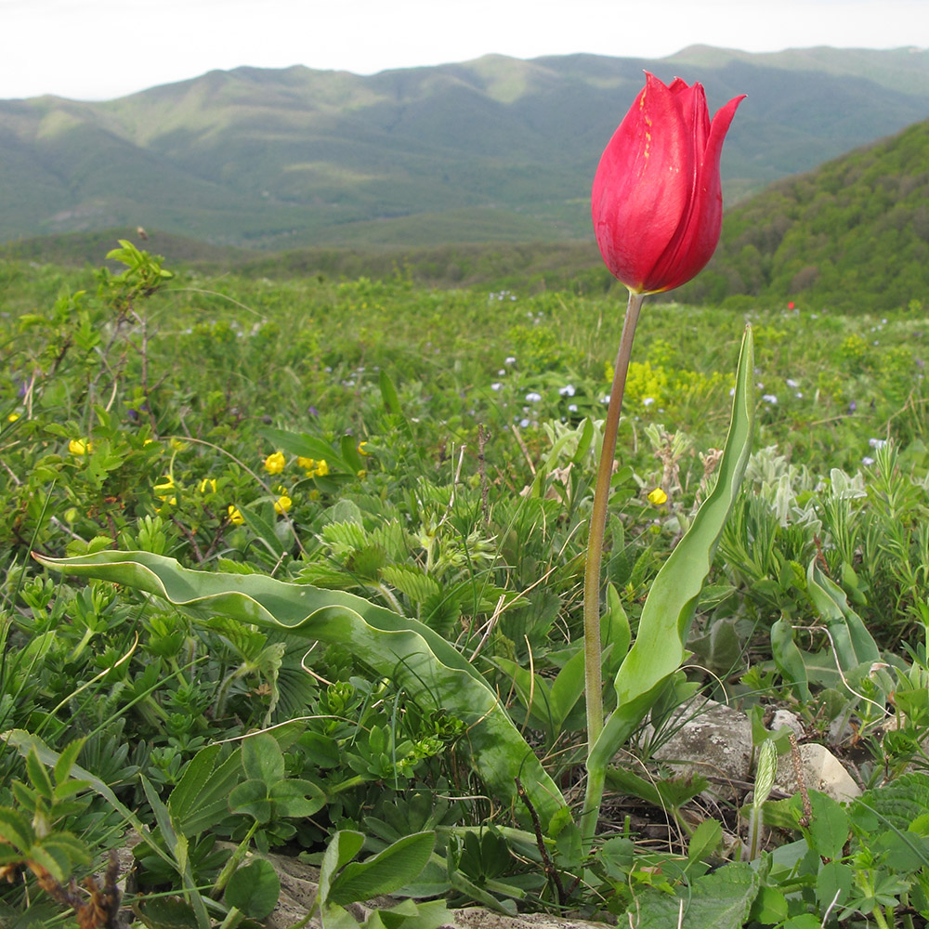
> I want to know how far the gray rock at (x=710, y=745) is from the camera. Reply in plain English.
From the lens, the gray rock at (x=710, y=745) is about 365 mm away.
> I want to know how far the spot at pixel (x=667, y=211) is from the camera. Reply in plain English.
From the lens, the spot at pixel (x=667, y=211) is about 282 mm away.
> I want to know how far the green stem at (x=597, y=548) is from the camera. Reply in plain English.
From the lens, the green stem at (x=597, y=548) is about 292 mm away.
> I want to know how far the long narrow leaf at (x=362, y=640) is from the camera. Reply in plain English.
From the lens, the long narrow leaf at (x=362, y=640) is about 298 mm away.
> I want to know how far the tulip bud at (x=661, y=188) is from the camera. Reply in plain English.
From the lens, the tulip bud at (x=661, y=188) is about 282 mm away.
> I want to know how far the spot at pixel (x=434, y=650) is from the camera. Reply in plain English.
From the lens, the spot at pixel (x=434, y=650) is about 307 mm away.
> So how far away from us is the spot at pixel (x=283, y=745) in this picture? Reply in plain English.
The picture puts the spot at pixel (x=283, y=745) at a depth of 307 mm.
> Distance, the long narrow leaf at (x=362, y=640) to the green stem at (x=597, y=548)? Reply in plain English.
Going straight from the long narrow leaf at (x=362, y=640) to the green stem at (x=597, y=548) covers 76 mm.
